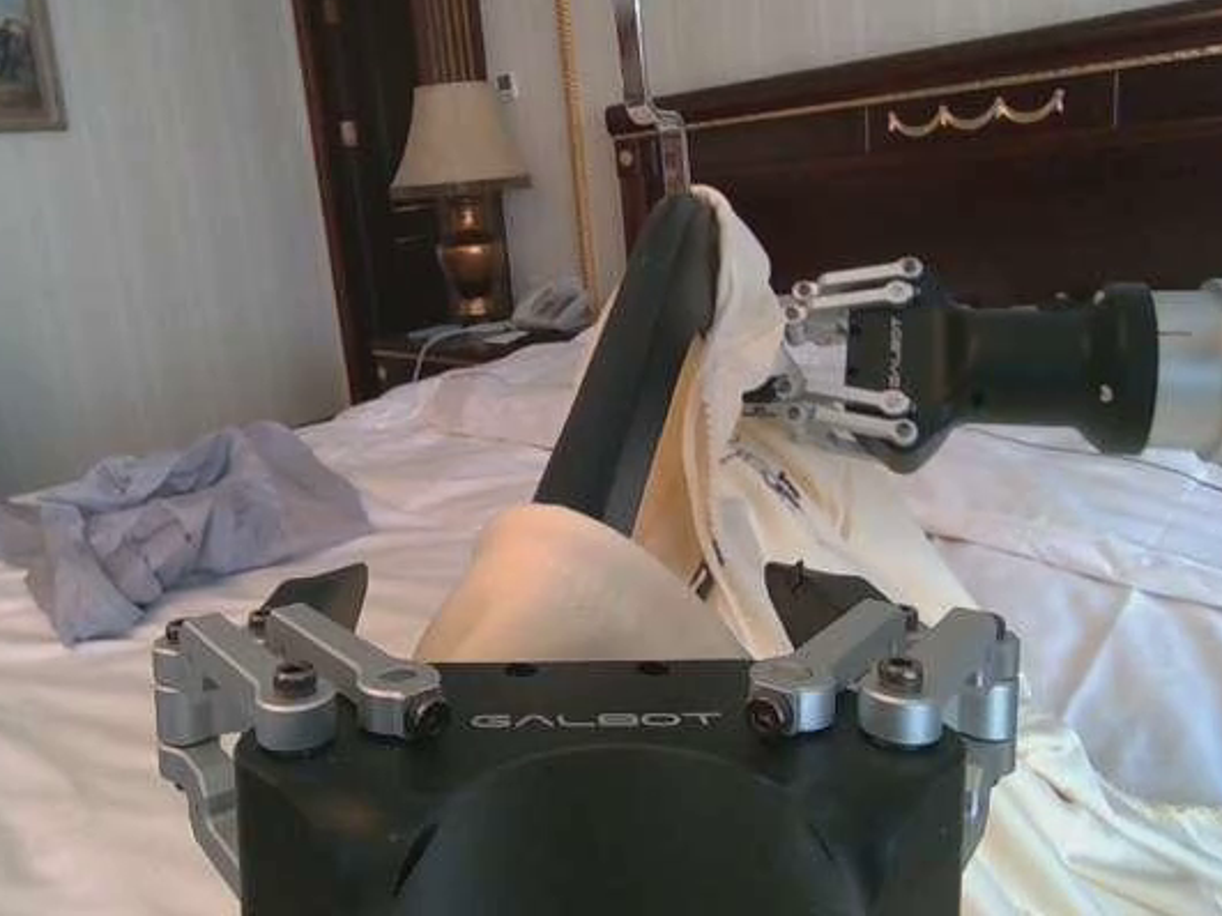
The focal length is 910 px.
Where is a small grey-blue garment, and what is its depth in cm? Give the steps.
Position in the image: (247, 500)
Edge pixels: (26, 571), (347, 479)
Apparent span = sqrt((347 - 26)**2 + (571 - 479)**2) = 334 px
Physical span ~ 42.3 cm
Distance from the camera = focal length * physical span / apparent span = 910 * 42.3 / 334 = 115.2 cm
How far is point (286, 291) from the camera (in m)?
3.839
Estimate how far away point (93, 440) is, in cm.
336.8
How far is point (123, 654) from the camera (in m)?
0.894
